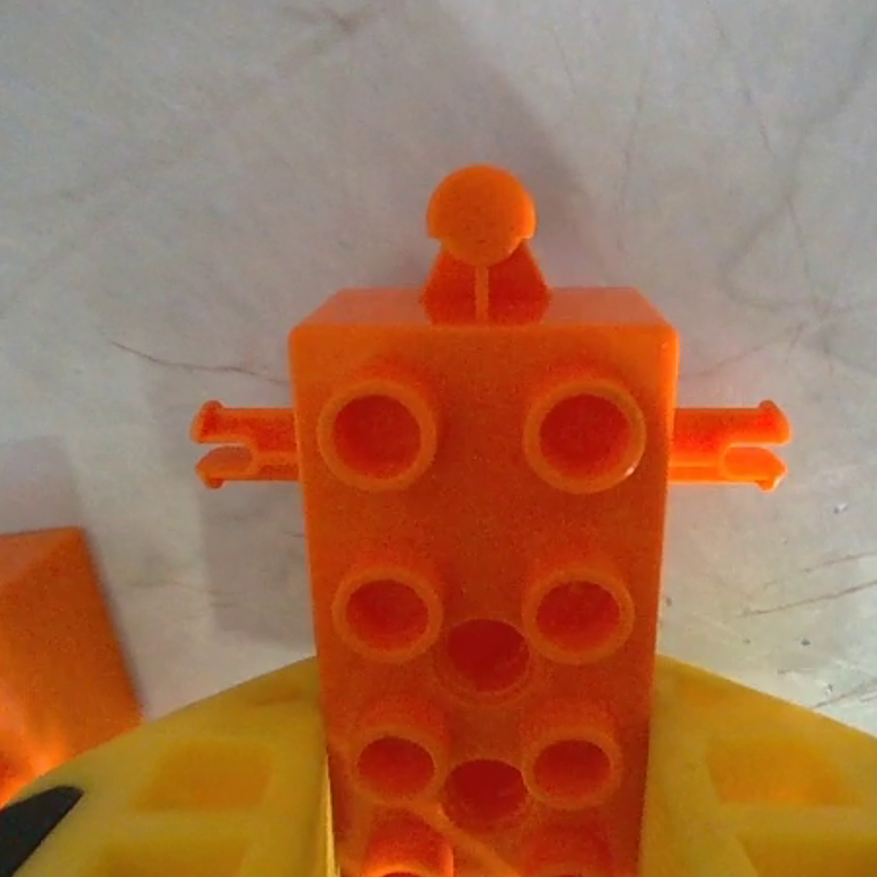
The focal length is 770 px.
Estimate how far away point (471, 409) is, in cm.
6.4
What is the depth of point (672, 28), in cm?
7.7
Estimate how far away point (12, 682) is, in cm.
8.6
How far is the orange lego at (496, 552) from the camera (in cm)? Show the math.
Physical span ~ 4.9 cm
Endpoints: (328, 746), (679, 344)
Span in pixels = sqrt((679 - 328)**2 + (746 - 344)**2) = 534 px
Depth = focal length * physical span / span in pixels = 770 * 4.9 / 534 = 7.1 cm
